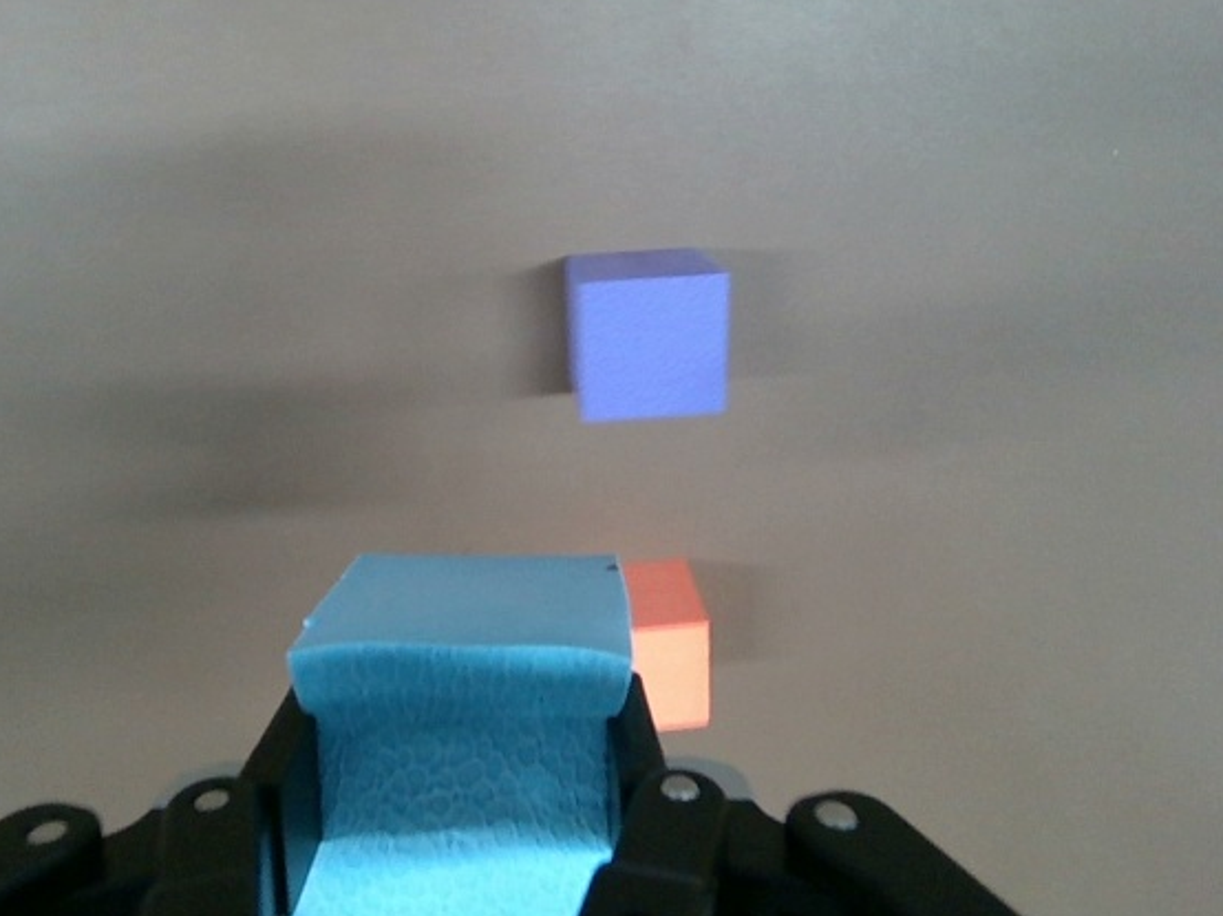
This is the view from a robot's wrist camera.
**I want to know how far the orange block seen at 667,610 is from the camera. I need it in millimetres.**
About 421mm from the camera.

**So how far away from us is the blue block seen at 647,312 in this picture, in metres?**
It's roughly 0.35m from the lens.

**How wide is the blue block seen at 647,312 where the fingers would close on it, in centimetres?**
Approximately 6cm.

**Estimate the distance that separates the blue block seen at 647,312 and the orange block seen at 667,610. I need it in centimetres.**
I get 16cm.

